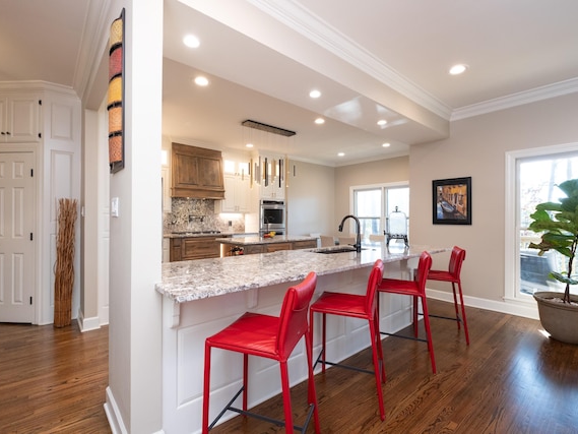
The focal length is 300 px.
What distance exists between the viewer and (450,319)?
3303mm

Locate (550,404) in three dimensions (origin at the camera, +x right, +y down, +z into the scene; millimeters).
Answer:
(1711, 1225, 1962)

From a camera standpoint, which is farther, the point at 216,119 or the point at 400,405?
the point at 216,119

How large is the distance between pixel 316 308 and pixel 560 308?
104 inches

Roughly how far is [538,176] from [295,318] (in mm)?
3940

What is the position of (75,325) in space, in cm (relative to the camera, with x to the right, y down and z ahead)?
(-239, 122, 344)

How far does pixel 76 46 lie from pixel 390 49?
277cm

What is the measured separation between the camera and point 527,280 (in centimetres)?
380

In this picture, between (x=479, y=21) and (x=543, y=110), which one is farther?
(x=543, y=110)

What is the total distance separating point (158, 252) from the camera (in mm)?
1539

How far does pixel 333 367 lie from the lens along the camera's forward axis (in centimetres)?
247

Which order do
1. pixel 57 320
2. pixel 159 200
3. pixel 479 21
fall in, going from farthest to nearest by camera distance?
pixel 57 320
pixel 479 21
pixel 159 200

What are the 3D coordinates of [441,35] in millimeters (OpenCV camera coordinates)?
(1268, -1512, 2504)

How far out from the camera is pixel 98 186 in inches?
134

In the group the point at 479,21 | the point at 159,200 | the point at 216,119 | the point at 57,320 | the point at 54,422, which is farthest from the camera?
the point at 216,119

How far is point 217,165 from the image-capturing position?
6.24 m

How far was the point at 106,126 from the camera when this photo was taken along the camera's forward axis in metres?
3.46

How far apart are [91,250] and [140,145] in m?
2.46

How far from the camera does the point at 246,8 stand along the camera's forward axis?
2026 mm

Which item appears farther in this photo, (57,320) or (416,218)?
(416,218)

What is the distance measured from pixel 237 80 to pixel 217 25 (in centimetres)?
73

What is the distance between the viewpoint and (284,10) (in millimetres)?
2182

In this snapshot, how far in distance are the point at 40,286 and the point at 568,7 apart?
5534 millimetres
